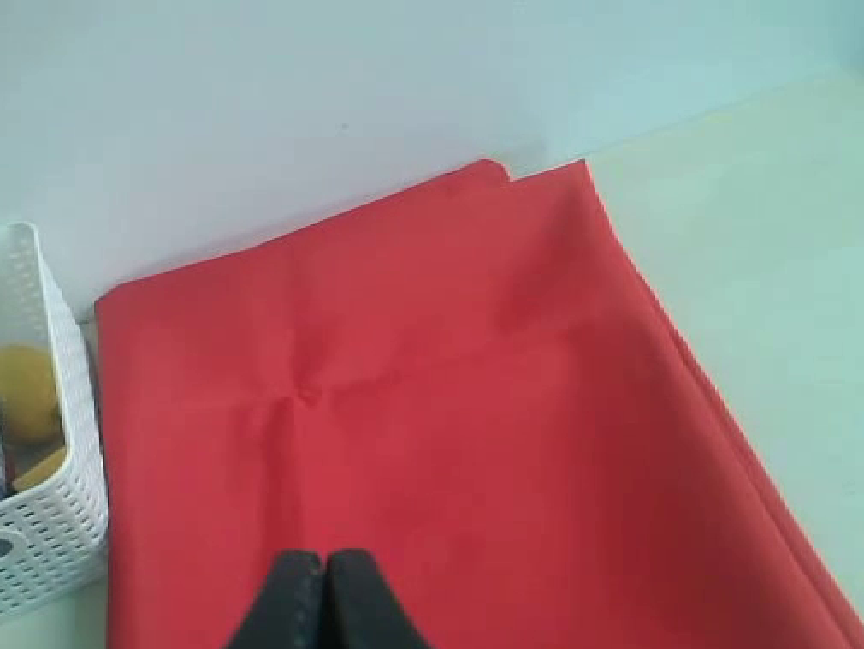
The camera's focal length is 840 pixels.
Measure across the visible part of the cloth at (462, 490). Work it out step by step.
Physical size ≈ 30.9 cm
Endpoints: (112, 490), (775, 490)
Size in the image = 775 − 112 = 663 px
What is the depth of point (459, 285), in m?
0.489
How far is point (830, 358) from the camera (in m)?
0.419
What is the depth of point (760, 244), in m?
0.479
